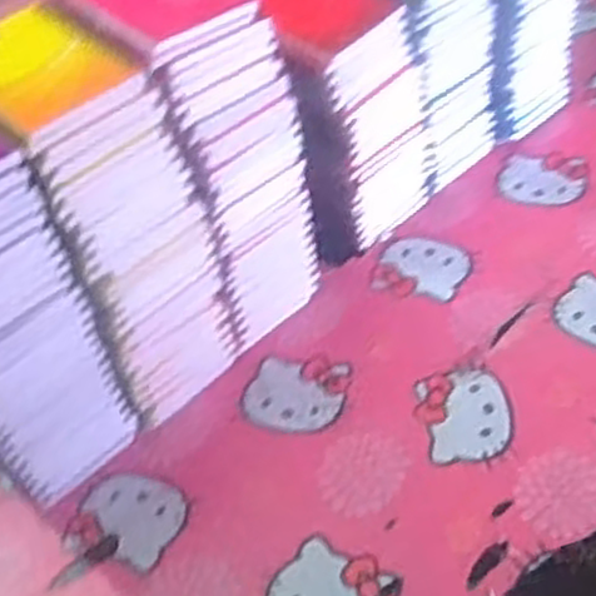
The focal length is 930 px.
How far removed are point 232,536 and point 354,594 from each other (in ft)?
0.320

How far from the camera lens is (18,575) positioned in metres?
0.669

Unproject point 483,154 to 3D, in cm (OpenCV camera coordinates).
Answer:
(18.2, -14.0, 89.5)

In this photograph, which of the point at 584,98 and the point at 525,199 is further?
the point at 584,98

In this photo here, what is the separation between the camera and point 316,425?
2.362ft

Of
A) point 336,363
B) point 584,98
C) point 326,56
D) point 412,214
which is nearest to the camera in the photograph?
point 326,56

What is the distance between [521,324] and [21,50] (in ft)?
1.418

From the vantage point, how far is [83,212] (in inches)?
22.74

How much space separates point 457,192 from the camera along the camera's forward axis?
0.866 meters

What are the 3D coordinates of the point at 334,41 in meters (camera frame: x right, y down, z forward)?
(0.029, -0.201, 0.719)

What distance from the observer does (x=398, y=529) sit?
65.1cm

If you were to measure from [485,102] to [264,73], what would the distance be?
1.013ft

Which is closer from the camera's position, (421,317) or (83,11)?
(83,11)

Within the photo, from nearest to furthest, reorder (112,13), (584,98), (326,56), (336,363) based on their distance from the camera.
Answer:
1. (112,13)
2. (326,56)
3. (336,363)
4. (584,98)

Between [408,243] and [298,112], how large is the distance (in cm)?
20.1

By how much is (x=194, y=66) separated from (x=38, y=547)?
357mm

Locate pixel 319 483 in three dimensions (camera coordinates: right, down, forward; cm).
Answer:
(1.6, 13.5, 68.5)

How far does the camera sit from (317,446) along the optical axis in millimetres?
706

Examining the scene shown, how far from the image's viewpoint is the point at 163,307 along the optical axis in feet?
2.187

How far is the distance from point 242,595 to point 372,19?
0.441 metres

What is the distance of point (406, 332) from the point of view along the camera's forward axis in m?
0.767

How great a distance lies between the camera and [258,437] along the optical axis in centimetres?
71.8

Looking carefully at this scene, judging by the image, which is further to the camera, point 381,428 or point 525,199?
point 525,199
